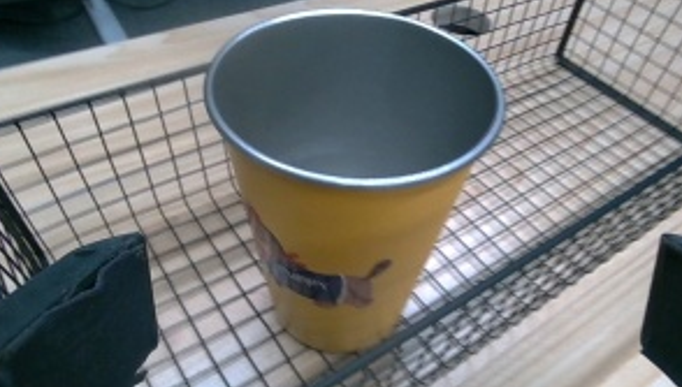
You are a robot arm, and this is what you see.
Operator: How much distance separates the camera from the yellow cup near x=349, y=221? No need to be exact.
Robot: Around 0.13 metres.
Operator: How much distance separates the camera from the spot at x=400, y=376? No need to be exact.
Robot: Around 0.20 metres.
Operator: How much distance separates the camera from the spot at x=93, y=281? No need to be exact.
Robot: Around 0.07 metres.
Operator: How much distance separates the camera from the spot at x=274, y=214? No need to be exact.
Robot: Around 0.14 metres.
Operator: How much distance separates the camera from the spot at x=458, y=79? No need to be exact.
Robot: Around 0.17 metres.
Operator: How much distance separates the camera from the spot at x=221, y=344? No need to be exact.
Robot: Around 0.21 metres.
